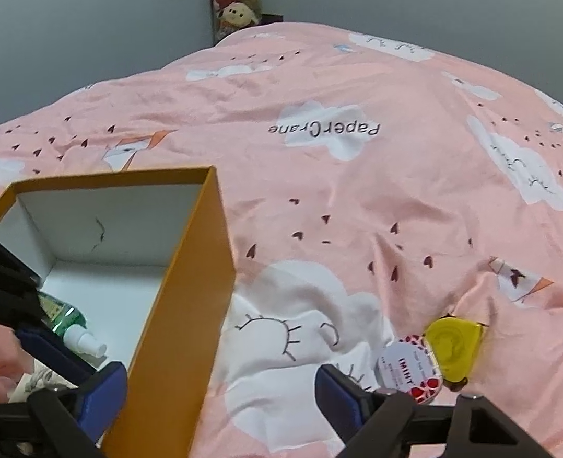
please estimate depth for the green spray bottle at column 61, row 317
(Unit: millimeters) Answer: The green spray bottle at column 61, row 317 is at a depth of 291 millimetres.
Of the round mint tin at column 409, row 369 and the surface at column 478, row 427, which lies nearer to the camera? Answer: Depth-wise, of the round mint tin at column 409, row 369 and the surface at column 478, row 427, the nearer is the surface at column 478, row 427.
I need to know: is the yellow tape measure at column 453, row 343 nearer the camera than the surface at column 132, row 286 is? Return a boolean. Answer: True
Less than 920 millimetres between the lens and the surface at column 353, row 243? Return a boolean. Answer: True
